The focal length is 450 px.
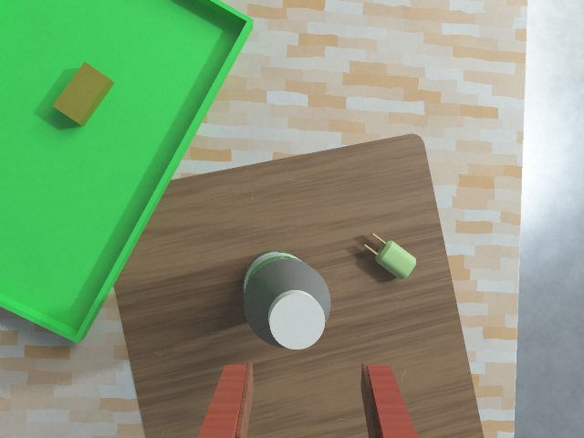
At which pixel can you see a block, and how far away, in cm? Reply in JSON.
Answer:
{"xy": [83, 94], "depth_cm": 38.7}

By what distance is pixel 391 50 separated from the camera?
43.2 centimetres

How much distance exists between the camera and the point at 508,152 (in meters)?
0.443

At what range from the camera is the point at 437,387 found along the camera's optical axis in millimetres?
433

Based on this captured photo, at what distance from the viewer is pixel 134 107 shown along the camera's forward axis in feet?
1.324

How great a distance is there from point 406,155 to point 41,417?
0.403m

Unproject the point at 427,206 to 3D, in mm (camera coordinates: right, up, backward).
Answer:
(129, 12, -433)

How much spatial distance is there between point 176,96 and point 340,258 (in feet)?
0.690

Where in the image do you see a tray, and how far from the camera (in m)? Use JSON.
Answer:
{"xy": [108, 161], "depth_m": 0.401}

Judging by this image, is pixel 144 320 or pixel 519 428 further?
pixel 519 428

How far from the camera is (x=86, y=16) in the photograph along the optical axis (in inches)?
15.75

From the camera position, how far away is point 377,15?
0.431 meters

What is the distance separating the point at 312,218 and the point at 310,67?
0.141m

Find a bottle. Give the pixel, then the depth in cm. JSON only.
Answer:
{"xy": [290, 307], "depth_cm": 24.3}

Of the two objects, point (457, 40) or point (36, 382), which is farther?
point (457, 40)

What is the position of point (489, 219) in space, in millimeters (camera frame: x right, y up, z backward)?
(192, 0, -441)

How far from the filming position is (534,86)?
1.202 m

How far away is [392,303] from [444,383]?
93 mm

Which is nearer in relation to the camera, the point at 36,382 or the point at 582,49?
the point at 36,382

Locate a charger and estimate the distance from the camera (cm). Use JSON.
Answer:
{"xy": [393, 258], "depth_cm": 41.3}

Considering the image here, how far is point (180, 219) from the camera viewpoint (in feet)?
1.342
